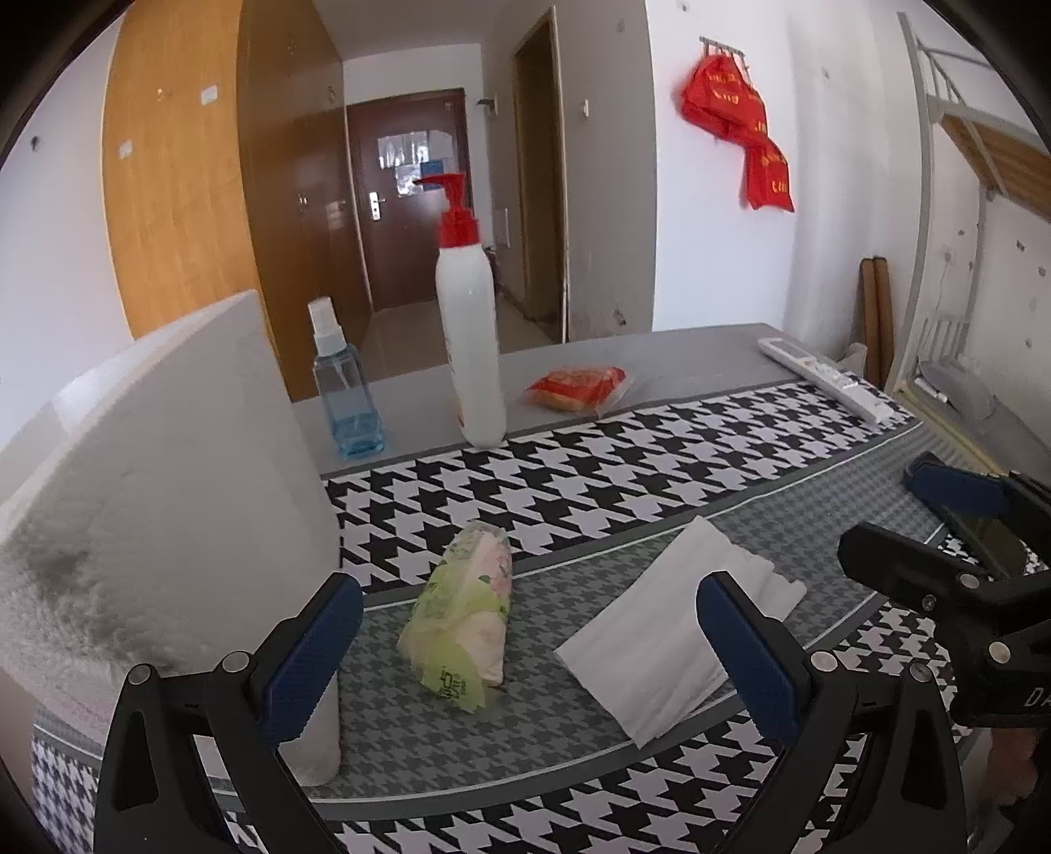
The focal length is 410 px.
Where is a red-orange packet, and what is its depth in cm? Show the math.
Location: (579, 388)
Edges: (525, 394), (624, 388)
Size in the image = √((624 − 525)² + (394 − 388)²) = 99 px
Physical size ≈ 8.5 cm
Depth = focal length × physical size / size in the image = 410 × 8.5 / 99 = 35.2 cm
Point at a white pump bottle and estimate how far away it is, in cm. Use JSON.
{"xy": [470, 329], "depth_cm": 25.1}
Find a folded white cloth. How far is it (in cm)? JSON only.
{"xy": [677, 631], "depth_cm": 16.2}
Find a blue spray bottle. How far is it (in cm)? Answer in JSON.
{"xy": [342, 395], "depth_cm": 27.7}
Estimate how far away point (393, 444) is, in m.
0.32
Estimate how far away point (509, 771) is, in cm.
12.7
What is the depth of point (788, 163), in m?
1.01
